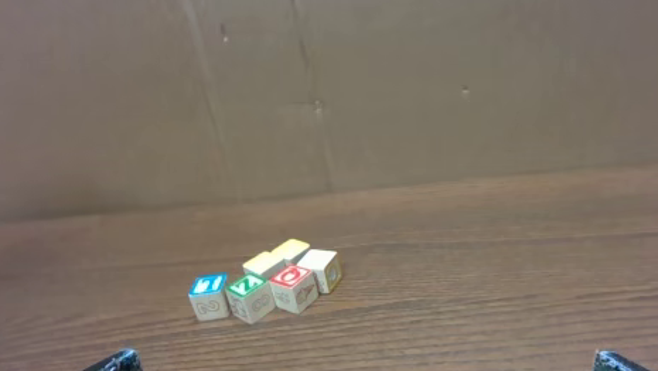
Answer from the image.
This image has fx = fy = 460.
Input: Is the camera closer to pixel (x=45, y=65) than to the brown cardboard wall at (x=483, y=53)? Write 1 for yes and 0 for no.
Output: 0
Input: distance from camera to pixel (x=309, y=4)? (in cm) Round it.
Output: About 56 cm.
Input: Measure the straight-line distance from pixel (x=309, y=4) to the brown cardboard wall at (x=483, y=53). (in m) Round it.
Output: About 0.22 m.
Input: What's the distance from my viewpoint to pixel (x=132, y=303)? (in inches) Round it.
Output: About 19 in.
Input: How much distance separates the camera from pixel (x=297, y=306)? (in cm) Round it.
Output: About 41 cm.
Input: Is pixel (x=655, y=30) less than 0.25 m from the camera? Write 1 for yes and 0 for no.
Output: 0
